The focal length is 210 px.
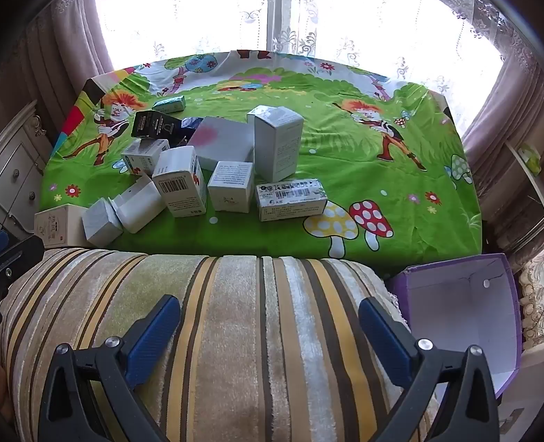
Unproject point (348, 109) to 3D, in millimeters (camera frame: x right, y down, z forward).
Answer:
(176, -258, 422)

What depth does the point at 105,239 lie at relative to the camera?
0.651 ft

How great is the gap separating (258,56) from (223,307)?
690mm

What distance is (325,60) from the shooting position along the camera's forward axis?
0.537 metres

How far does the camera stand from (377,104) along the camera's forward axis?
46.3 centimetres

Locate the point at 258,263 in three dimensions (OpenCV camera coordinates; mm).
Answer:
(-9, 29, 148)

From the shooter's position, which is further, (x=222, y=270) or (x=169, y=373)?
(x=222, y=270)

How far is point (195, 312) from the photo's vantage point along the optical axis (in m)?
0.107

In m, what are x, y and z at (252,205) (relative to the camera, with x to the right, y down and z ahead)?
(-0.022, -0.017, 0.244)

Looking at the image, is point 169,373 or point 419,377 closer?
point 419,377

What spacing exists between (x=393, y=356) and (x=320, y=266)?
0.094 metres

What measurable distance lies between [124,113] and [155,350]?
0.549 metres

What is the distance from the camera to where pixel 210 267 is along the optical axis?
141 millimetres

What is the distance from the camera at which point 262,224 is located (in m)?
0.232

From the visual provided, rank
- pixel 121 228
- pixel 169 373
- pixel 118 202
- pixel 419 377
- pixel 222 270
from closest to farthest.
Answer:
pixel 419 377
pixel 169 373
pixel 222 270
pixel 121 228
pixel 118 202

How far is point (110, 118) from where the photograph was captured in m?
0.357

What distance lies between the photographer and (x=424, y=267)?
0.664 feet

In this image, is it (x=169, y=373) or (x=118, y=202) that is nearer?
(x=169, y=373)

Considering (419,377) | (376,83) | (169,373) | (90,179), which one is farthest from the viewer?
(376,83)

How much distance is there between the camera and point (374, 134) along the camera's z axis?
364 millimetres

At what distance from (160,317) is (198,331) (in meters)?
0.024

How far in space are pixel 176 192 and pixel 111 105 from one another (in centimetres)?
42.6

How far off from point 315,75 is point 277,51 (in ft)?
0.608
